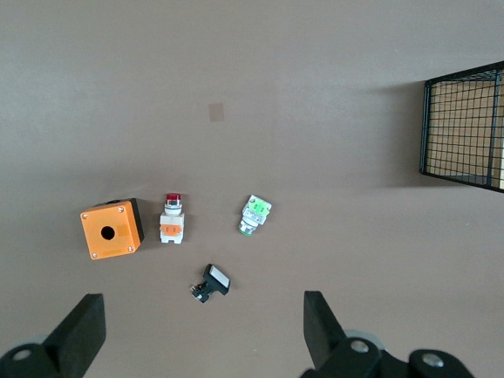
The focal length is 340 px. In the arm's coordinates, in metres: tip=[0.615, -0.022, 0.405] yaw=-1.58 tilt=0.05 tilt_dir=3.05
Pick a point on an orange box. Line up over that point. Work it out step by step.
Orange box: pixel (112, 224)
Spot straight below the gripper: (222, 175)
Gap right in the image ≈ -0.170 m
Gap up in the image ≈ -0.065 m
Image right, in the arm's axes = (cos(yaw), sin(yaw)) = (cos(-1.58), sin(-1.58)) = (-0.009, -1.000)
Image up, in the arm's axes = (-sin(yaw), cos(yaw)) = (1.000, -0.009)
Move = gap right × image right + gap up × image up = -0.170 × (-0.009, -1.000) + (-0.065) × (1.000, -0.009) = (-0.063, 0.171) m
Goal = tip + move = (0.615, -0.022) + (-0.063, 0.171) = (0.552, 0.149) m
Length of the move = √((-0.063)² + 0.171²) = 0.182 m
Lined up already (within 0.02 m)? 0.182 ≥ 0.02, so no
